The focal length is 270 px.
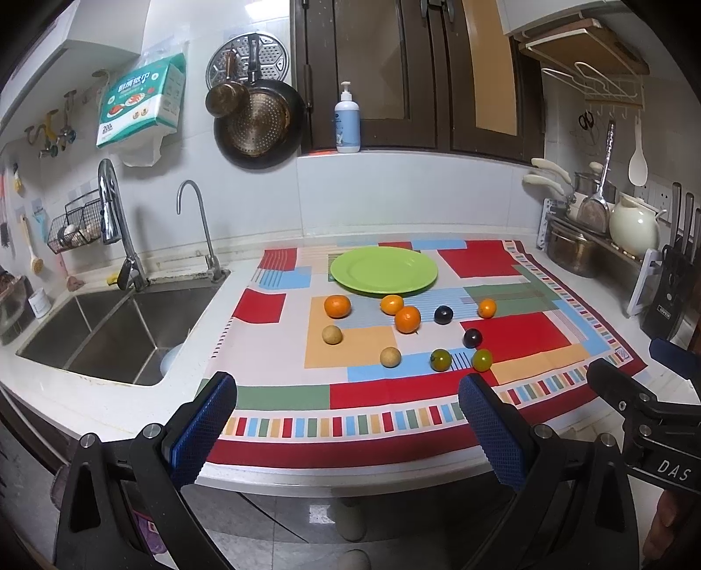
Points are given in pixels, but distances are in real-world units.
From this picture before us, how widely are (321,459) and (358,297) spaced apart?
30.5 cm

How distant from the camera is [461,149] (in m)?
0.62

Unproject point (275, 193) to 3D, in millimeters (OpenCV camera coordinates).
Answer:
(-177, -257, 612)

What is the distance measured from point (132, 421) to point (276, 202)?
0.56 meters

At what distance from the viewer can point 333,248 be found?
664mm

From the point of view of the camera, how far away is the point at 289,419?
0.881 ft

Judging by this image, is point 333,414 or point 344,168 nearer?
point 333,414

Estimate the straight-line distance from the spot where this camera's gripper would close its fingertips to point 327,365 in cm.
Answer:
21.8

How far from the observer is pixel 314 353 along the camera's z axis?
36.1cm

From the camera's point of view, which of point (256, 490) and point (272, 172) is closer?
point (256, 490)

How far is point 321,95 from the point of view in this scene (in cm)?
54.2

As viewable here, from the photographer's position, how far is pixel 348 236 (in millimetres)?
666

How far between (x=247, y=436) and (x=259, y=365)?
0.364 ft

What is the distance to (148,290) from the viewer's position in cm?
60.3

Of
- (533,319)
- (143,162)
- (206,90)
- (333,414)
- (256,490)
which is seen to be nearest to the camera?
(256,490)

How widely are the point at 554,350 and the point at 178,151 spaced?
91.0cm

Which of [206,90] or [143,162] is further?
[143,162]

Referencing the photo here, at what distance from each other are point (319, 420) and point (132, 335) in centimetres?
65.5

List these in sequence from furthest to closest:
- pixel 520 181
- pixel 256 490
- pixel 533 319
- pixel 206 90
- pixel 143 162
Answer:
pixel 520 181
pixel 143 162
pixel 206 90
pixel 533 319
pixel 256 490

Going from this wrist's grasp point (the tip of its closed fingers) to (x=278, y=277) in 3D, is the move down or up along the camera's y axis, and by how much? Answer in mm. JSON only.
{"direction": "up", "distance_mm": 79}

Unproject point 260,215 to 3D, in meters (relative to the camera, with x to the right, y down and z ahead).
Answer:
(-0.220, -0.208, 0.640)

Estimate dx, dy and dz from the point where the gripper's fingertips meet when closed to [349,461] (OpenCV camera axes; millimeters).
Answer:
(2, 122, 93)

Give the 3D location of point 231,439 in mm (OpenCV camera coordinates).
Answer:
(-124, 152, 242)

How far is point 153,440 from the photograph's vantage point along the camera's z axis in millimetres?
58

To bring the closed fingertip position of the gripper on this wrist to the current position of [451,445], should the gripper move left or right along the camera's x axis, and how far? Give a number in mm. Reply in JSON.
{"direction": "right", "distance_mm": 105}

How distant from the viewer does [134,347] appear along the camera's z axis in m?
0.58

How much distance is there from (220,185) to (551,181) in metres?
0.88
